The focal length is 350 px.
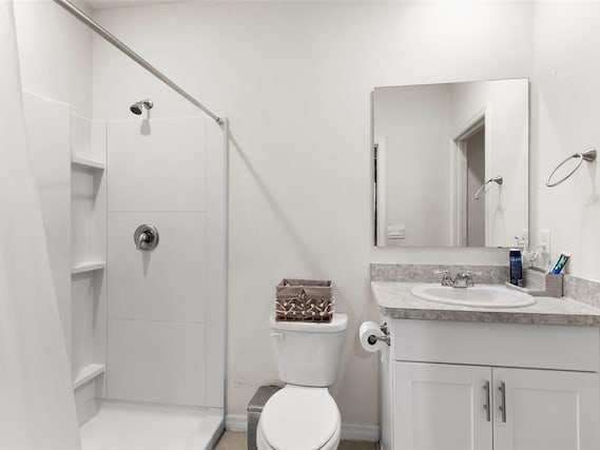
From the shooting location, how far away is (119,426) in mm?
1889

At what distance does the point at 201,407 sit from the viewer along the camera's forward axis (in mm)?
1981

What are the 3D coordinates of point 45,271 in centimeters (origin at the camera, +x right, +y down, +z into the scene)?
(-57, 10, 78)

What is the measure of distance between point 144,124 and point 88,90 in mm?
449

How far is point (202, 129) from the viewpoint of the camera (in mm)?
1961

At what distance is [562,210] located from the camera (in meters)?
1.52

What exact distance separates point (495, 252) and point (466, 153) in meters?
0.55

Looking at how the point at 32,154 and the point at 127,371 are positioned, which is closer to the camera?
the point at 32,154

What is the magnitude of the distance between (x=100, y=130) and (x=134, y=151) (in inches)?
9.4

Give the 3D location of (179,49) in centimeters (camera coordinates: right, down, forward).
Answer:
(-71, -104, 205)

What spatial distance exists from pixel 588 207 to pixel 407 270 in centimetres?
82

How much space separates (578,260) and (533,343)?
458mm

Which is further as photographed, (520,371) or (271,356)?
(271,356)

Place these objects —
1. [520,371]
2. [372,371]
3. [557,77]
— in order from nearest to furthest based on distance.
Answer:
[520,371], [557,77], [372,371]

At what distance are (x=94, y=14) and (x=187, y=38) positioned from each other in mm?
624

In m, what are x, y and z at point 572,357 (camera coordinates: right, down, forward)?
(0.96, 0.47, 1.20)

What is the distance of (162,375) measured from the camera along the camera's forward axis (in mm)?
2004

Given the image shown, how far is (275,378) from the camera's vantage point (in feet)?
6.46

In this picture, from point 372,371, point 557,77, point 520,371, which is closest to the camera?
point 520,371

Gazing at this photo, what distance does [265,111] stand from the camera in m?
1.98

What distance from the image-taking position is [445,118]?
6.00 feet

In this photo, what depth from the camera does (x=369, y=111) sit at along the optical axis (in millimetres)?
1902
